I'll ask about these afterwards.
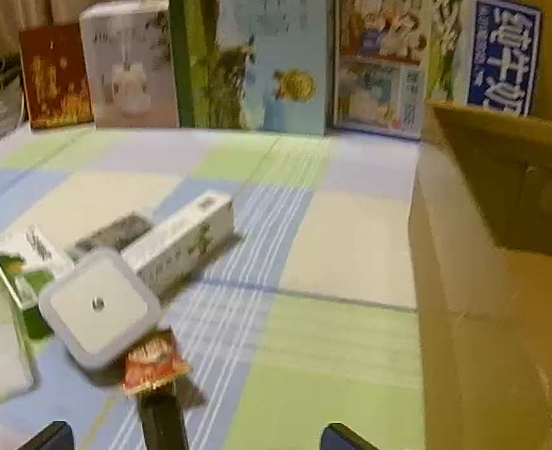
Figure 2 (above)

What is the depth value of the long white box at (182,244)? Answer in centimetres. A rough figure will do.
36
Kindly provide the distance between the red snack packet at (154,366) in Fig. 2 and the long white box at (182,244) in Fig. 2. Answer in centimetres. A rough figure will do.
12
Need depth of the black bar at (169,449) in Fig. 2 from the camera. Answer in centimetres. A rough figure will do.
23
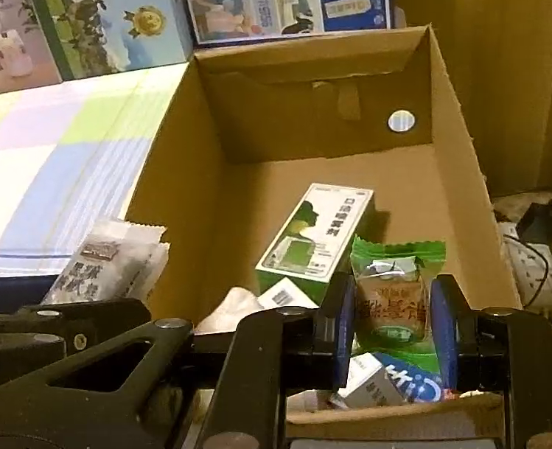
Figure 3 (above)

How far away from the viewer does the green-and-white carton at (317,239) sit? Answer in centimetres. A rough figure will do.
41
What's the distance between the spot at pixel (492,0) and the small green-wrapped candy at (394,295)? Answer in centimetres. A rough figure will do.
75
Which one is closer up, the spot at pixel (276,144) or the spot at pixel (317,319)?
spot at pixel (317,319)
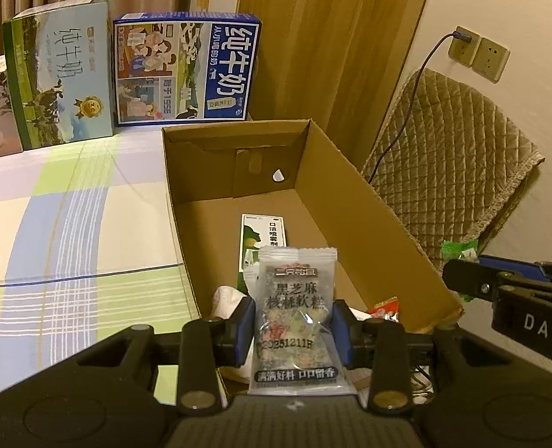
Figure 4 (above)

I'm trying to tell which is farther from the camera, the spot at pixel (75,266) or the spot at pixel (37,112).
spot at pixel (37,112)
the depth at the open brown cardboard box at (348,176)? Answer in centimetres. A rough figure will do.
40
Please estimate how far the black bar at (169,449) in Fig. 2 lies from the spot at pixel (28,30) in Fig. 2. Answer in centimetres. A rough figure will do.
65
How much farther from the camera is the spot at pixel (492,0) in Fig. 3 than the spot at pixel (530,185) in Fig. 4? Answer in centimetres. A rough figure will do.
18
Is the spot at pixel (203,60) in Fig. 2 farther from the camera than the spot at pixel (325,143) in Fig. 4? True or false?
true
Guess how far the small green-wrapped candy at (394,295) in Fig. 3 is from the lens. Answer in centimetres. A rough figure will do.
14
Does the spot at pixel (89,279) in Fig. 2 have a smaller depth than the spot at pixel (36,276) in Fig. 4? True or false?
true
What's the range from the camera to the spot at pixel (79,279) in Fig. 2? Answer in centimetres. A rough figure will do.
29
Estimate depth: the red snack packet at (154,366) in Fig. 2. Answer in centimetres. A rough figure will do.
26
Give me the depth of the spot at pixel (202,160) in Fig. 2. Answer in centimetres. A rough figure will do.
58
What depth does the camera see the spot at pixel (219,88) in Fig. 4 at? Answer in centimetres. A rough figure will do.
62
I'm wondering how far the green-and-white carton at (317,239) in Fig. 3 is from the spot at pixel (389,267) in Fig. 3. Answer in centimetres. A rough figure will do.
26
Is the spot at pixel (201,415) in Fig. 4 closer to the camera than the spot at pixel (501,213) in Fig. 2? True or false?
true
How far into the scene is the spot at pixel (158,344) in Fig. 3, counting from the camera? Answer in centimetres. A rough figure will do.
9
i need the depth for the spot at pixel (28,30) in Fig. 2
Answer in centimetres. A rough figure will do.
61
